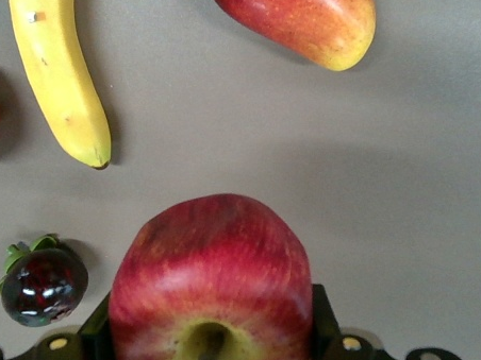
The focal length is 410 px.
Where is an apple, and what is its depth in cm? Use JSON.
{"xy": [211, 301], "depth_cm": 11.5}
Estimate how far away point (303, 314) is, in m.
0.125
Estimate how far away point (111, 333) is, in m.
0.129
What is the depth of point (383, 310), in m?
0.344
